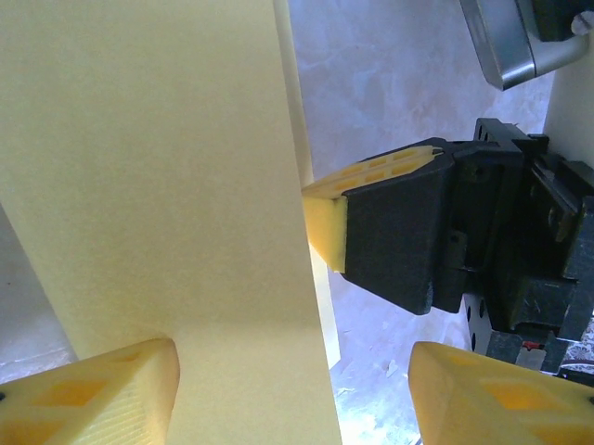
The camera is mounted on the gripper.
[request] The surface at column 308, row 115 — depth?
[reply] Close to 0.168 meters.
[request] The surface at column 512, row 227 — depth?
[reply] Close to 0.122 meters.
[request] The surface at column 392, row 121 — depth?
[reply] Close to 0.217 meters.
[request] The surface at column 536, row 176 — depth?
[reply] Close to 0.115 meters.
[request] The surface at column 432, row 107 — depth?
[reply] Close to 0.251 meters.
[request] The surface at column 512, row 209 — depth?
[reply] Close to 0.121 meters.
